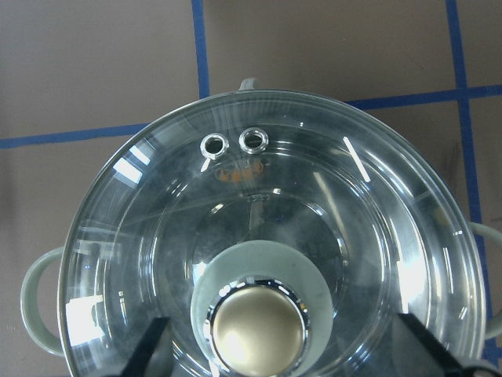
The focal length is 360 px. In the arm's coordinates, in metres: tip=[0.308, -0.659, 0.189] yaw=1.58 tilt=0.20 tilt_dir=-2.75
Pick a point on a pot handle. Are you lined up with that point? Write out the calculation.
Pot handle: pixel (42, 337)
Going straight down, the gripper lands at: (280, 322)
Offset right in the picture ≈ -0.150 m
Offset up in the picture ≈ -0.027 m
Picture right, in the arm's axes = (cos(yaw), sin(yaw)) = (cos(1.58), sin(1.58)) = (-0.009, 1.000)
Picture up, in the arm's axes = (-sin(yaw), cos(yaw)) = (-1.000, -0.009)
Move = offset right · picture right + offset up · picture up = -0.150 · (-0.009, 1.000) + (-0.027) · (-1.000, -0.009) = (0.028, -0.150) m
New position = tip + move = (0.308, -0.659) + (0.028, -0.150) = (0.336, -0.809) m
Length of the move = √(0.028² + (-0.150)²) = 0.153 m
Lined up (within 0.02 m)? 0.153 ≥ 0.02, so no
